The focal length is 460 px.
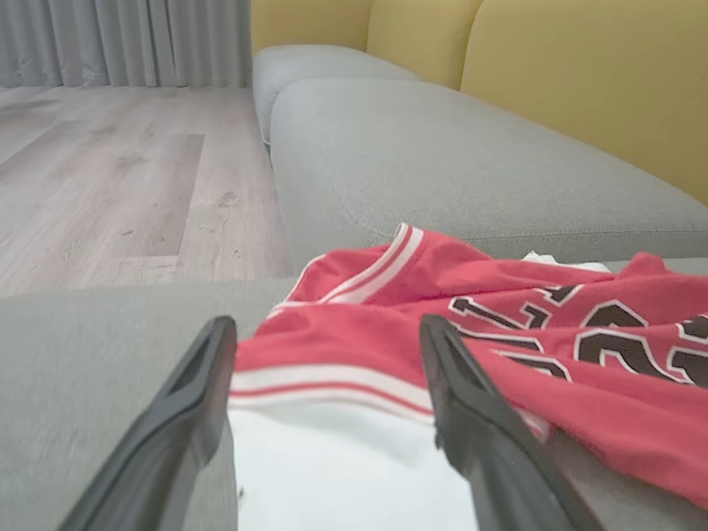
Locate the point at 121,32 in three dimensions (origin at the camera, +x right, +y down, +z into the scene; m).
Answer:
(-1.528, -1.533, 2.995)

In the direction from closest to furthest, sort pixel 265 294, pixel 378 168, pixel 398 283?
1. pixel 398 283
2. pixel 265 294
3. pixel 378 168

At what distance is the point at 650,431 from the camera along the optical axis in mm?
200

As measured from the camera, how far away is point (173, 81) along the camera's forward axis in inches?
126.22

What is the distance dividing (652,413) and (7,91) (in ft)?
12.025

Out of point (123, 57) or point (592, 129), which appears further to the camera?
point (123, 57)

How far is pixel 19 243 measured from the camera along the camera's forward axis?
1.110 m

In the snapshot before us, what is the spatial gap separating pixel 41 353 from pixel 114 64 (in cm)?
344.8

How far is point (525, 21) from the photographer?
120.1 centimetres

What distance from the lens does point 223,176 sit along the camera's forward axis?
64.42 inches

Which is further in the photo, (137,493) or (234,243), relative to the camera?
(234,243)

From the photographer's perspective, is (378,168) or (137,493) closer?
(137,493)

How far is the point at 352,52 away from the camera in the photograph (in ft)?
7.143

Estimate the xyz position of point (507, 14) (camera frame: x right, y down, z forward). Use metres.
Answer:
(0.409, -0.670, 1.285)

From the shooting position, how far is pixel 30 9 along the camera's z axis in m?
2.806

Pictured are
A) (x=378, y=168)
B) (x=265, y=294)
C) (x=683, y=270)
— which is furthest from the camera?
(x=378, y=168)

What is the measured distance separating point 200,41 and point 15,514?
11.512 feet

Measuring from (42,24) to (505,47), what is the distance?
3.013 metres

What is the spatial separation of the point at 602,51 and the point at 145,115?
7.137 feet

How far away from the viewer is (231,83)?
3308 mm

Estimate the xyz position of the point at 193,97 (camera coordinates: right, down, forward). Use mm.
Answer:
(-997, -1043, 2864)

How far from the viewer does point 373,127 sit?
0.843m

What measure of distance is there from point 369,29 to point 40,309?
2.553 metres
